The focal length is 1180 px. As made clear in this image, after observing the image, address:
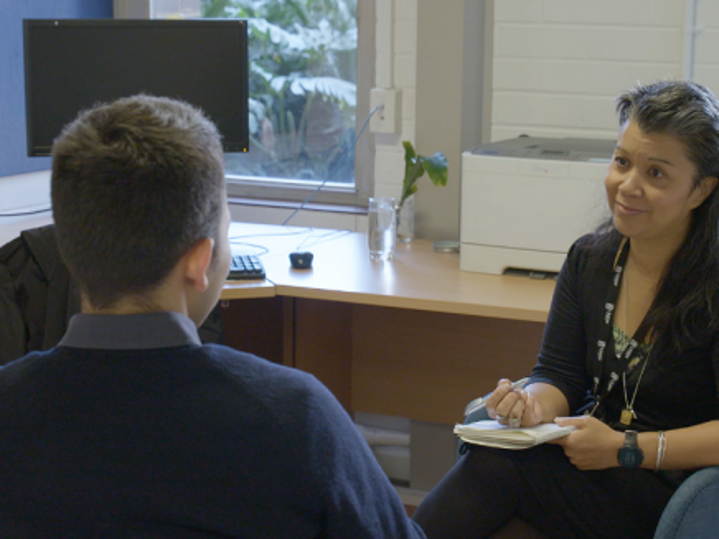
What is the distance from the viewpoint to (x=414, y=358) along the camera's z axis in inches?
130

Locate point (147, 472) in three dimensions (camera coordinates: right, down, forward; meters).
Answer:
(-0.20, 0.19, 1.11)

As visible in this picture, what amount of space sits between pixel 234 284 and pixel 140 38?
686 millimetres

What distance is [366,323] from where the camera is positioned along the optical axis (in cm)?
335

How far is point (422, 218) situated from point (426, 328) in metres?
0.33

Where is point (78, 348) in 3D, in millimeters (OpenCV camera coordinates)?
(-278, 78, 1166)

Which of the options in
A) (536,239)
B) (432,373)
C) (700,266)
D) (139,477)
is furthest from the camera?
(432,373)

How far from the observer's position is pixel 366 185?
3.66 m

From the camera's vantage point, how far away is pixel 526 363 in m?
3.12

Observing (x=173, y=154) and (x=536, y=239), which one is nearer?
(x=173, y=154)

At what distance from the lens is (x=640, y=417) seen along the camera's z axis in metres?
2.02

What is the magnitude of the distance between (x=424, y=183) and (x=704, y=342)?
1520mm

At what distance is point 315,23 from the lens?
3684 mm

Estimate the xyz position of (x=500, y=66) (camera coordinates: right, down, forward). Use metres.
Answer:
(0.39, -0.56, 3.27)

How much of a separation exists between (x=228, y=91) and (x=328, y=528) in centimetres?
195

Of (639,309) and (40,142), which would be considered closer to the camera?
(639,309)

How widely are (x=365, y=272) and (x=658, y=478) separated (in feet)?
3.57

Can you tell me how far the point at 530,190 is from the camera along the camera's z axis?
9.02ft

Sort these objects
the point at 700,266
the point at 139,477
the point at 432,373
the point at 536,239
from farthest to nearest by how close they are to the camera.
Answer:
the point at 432,373 → the point at 536,239 → the point at 700,266 → the point at 139,477

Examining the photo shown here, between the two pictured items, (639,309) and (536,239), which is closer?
(639,309)

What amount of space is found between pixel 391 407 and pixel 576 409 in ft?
4.19

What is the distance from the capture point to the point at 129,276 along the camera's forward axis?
119 cm

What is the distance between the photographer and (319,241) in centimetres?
329
